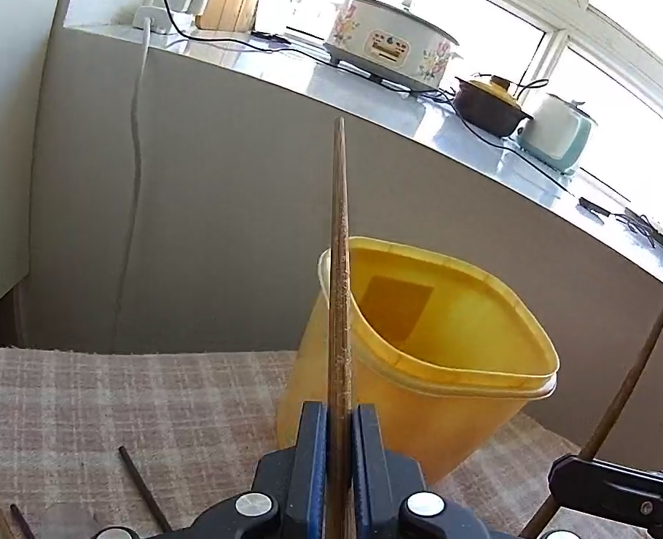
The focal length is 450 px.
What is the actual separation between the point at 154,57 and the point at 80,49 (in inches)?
3.49

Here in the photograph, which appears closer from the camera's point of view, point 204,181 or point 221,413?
point 221,413

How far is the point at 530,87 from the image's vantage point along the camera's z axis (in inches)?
35.16

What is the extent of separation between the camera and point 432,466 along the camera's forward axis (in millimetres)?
253

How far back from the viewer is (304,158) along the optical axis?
397mm

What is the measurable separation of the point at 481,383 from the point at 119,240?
397mm

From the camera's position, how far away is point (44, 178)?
429 mm

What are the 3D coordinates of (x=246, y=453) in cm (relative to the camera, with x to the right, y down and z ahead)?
(-5.6, 11.9, 27.3)

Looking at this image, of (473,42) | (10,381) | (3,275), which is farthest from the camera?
(473,42)

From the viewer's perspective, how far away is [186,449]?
0.26 m

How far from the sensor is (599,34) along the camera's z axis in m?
0.90

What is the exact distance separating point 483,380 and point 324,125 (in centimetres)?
26.7

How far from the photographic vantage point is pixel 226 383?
317 millimetres

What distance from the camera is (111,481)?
0.22 m

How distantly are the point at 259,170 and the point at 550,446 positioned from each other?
387 mm

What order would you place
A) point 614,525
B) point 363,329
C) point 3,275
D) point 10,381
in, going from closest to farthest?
point 363,329, point 10,381, point 614,525, point 3,275

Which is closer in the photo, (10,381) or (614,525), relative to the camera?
(10,381)

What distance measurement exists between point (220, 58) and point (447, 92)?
68.4cm

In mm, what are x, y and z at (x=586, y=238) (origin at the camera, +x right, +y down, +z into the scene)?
(255, -36, 401)

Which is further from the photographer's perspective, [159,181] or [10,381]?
[159,181]

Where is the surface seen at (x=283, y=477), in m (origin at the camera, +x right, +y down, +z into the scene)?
(-0.011, 0.045, 0.090)

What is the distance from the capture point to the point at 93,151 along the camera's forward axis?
16.06 inches

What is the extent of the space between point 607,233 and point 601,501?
43.0 centimetres
